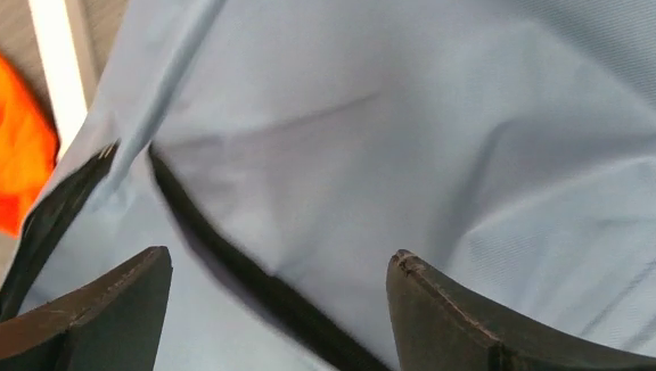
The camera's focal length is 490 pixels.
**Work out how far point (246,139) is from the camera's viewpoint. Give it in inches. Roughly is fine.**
About 10 inches.

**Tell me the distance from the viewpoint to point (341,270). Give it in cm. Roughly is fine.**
22 centimeters from the camera.

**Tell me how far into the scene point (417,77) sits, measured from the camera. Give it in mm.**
Estimated at 222 millimeters.

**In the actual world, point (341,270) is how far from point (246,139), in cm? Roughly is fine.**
It's about 8 centimeters.

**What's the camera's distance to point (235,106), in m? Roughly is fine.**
It's 0.25 meters away.

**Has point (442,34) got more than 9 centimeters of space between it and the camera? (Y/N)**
Y.

